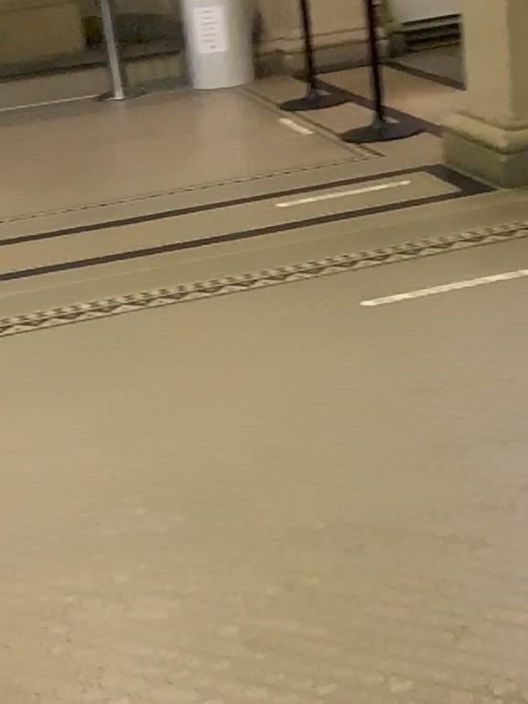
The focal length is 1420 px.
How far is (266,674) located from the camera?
8.26ft

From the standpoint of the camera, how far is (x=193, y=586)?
2862 mm

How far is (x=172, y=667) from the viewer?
2577 millimetres

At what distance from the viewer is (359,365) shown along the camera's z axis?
157 inches

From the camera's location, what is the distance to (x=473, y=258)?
4888 mm

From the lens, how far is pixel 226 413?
376 cm

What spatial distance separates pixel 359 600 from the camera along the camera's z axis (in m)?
2.73

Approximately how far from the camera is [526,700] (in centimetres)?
234
